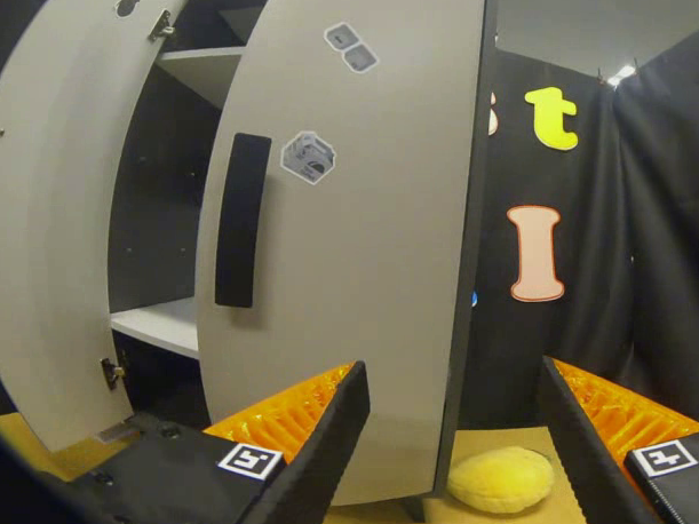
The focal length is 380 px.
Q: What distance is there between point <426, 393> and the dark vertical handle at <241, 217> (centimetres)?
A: 28.7
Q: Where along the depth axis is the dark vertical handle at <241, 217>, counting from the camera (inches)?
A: 14.3
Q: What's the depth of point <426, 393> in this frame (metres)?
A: 0.385
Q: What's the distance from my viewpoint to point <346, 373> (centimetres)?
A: 15.7
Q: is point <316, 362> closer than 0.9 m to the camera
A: yes
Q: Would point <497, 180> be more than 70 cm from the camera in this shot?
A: yes
